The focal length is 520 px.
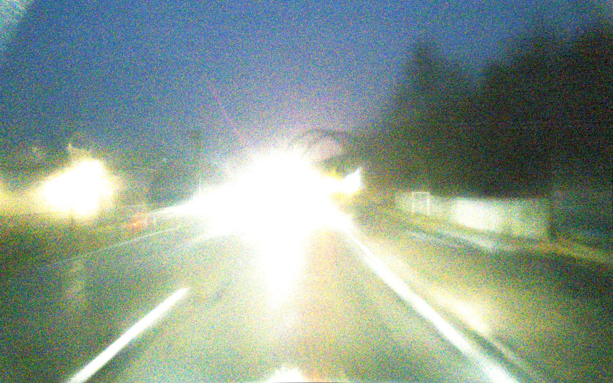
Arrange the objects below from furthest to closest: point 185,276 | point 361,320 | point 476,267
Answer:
point 185,276
point 476,267
point 361,320

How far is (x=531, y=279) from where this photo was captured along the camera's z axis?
773 centimetres

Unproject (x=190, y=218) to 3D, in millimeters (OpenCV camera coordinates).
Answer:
(-6563, 1540, 28017)

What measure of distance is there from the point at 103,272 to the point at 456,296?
23.5 feet

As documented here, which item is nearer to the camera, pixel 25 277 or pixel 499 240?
pixel 25 277

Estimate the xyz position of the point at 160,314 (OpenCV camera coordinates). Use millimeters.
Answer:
(-1910, 1522, 6529)

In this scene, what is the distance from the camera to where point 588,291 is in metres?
6.88

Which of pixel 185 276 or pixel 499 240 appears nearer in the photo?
pixel 185 276

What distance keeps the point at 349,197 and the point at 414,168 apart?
3626cm

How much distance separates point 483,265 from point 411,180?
24763 mm

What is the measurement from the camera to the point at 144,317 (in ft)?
20.4

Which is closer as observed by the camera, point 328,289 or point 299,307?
point 299,307

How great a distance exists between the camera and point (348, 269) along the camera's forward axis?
33.1ft

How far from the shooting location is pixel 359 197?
71.1 meters

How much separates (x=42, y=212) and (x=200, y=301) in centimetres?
7929

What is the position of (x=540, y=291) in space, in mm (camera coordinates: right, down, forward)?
(3071, 1317, 6915)

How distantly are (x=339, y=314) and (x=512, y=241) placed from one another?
760 cm

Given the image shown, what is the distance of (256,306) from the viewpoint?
22.6 feet

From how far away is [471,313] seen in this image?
6141mm

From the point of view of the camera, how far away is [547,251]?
11.2m

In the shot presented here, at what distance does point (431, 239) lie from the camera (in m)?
14.3

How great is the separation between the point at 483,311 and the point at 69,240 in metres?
14.3

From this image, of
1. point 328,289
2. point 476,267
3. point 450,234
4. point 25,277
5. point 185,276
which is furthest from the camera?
point 450,234
